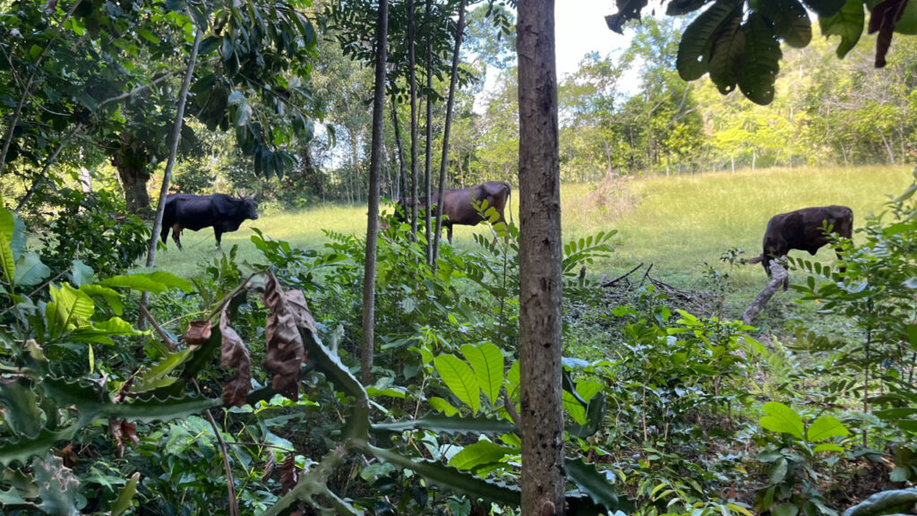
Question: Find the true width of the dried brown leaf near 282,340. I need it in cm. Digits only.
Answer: 8

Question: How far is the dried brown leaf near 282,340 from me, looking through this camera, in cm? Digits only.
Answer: 131

